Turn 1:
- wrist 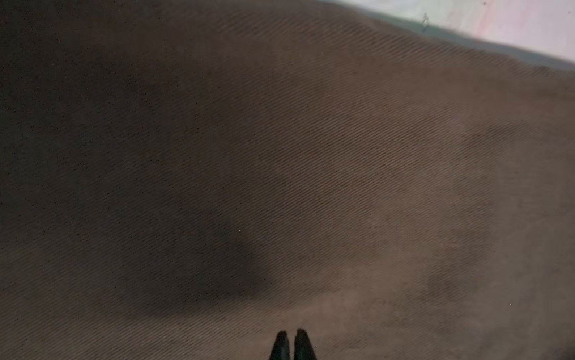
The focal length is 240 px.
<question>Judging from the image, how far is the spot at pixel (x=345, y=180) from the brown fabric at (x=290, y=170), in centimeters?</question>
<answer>2.7</answer>
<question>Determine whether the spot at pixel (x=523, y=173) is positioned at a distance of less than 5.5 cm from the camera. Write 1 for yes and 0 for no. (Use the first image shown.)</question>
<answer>0</answer>
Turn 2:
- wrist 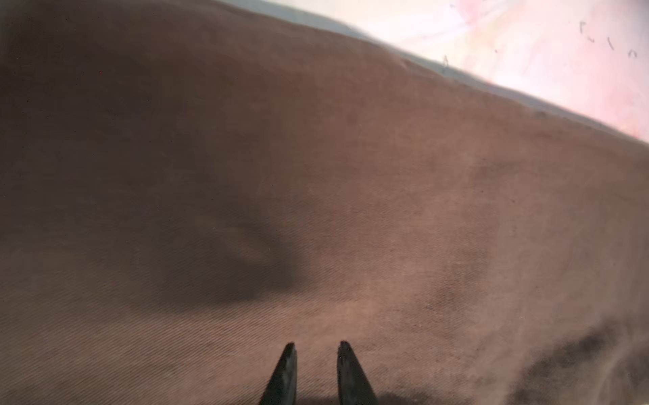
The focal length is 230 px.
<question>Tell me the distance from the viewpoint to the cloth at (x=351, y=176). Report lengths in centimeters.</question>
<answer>12.2</answer>
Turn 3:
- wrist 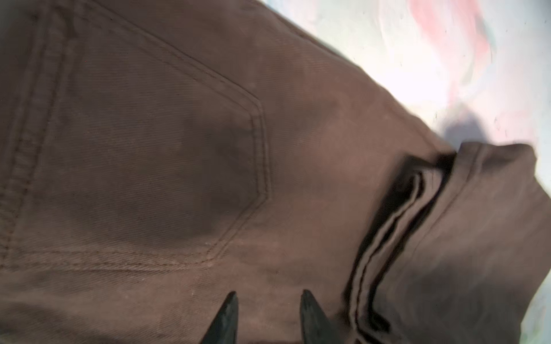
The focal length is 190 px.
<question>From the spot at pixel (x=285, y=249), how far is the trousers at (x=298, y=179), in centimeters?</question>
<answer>5.6</answer>
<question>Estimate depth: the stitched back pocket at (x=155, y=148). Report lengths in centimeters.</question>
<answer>12.2</answer>
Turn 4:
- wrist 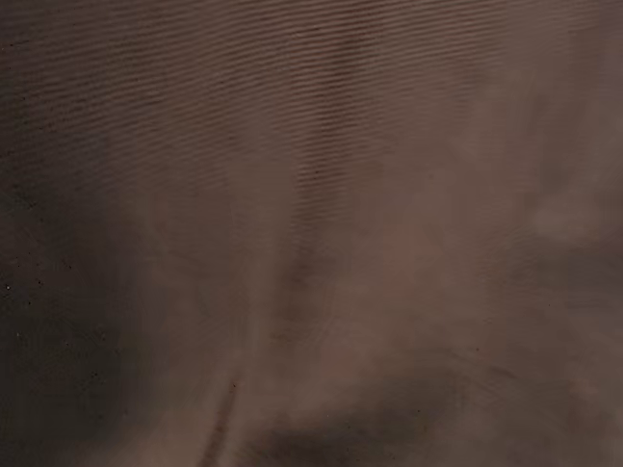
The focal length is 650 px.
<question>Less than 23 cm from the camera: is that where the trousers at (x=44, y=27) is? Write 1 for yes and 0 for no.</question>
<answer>1</answer>
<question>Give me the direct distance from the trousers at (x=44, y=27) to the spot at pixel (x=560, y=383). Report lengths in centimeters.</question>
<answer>14.4</answer>
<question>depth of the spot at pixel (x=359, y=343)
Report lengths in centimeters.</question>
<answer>15.3</answer>
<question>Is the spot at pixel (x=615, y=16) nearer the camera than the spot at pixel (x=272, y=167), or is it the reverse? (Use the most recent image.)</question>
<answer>spot at pixel (x=272, y=167)</answer>
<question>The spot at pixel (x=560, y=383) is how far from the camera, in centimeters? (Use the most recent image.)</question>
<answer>17.9</answer>
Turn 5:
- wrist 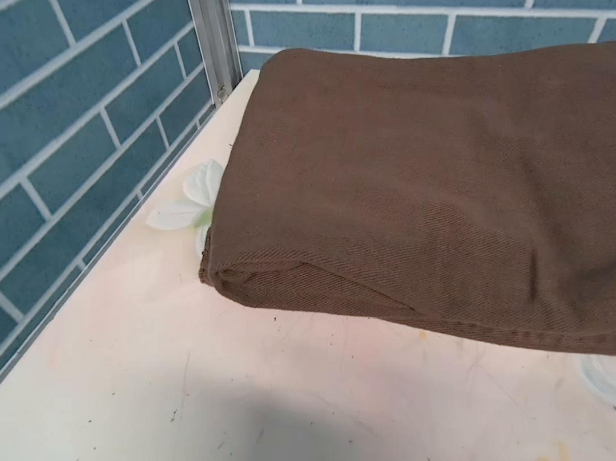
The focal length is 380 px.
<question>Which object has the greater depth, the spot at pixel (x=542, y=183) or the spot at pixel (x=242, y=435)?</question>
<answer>spot at pixel (x=542, y=183)</answer>
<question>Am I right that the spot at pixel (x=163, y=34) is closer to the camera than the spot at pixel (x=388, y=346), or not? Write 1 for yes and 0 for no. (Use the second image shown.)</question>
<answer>1</answer>
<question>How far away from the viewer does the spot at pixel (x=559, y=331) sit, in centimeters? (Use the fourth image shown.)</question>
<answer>17.8</answer>
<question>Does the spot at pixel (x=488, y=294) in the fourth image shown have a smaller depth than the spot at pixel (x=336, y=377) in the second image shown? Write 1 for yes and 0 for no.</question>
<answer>0</answer>
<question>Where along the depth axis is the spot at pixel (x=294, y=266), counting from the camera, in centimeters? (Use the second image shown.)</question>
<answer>12.4</answer>
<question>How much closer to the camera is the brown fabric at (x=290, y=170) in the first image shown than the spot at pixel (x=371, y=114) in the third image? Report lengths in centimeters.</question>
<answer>6.1</answer>
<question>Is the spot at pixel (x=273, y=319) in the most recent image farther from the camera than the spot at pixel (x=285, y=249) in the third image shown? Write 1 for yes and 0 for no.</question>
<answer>1</answer>
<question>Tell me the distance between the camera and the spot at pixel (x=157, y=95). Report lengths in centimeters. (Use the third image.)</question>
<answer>11.8</answer>
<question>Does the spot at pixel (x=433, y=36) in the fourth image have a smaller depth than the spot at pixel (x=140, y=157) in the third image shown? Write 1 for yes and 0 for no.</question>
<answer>0</answer>
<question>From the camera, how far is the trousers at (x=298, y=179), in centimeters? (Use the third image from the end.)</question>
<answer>15.5</answer>
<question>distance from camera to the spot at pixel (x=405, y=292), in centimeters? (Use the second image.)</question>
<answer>14.0</answer>
